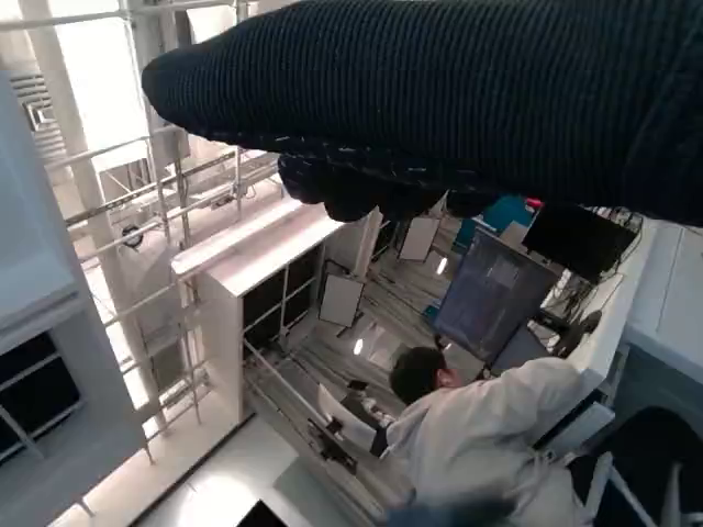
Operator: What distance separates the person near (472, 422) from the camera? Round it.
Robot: 38 inches
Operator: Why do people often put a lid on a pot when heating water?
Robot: A lid traps heat, so the water boils sooner.
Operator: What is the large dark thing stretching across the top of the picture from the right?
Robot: It looks like a dark, ribbed glove or padded finger.
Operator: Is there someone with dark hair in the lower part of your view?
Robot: Yes, someone with dark hair is there.
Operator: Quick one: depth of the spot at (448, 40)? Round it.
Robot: 2 inches
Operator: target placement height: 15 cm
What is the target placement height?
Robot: 15 cm
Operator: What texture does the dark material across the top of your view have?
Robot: It has fine, parallel ribbed lines.
